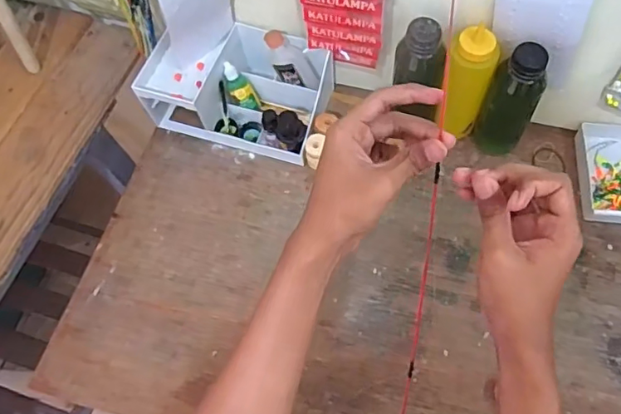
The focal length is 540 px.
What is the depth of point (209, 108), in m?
0.70
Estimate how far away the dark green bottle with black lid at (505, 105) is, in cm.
69.0
